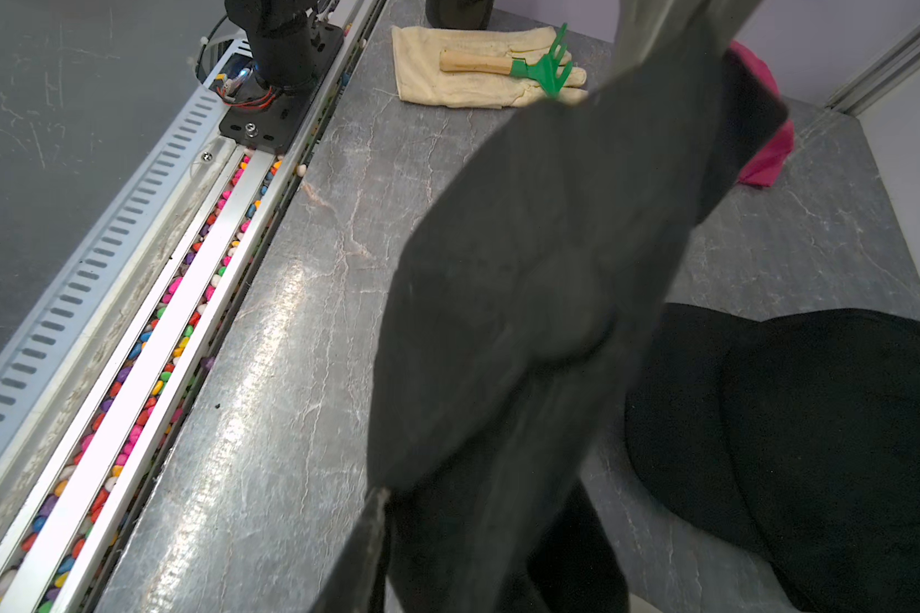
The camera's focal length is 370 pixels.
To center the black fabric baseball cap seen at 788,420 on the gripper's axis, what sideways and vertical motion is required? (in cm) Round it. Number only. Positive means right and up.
[26, -10]
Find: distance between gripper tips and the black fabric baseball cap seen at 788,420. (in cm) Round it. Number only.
31
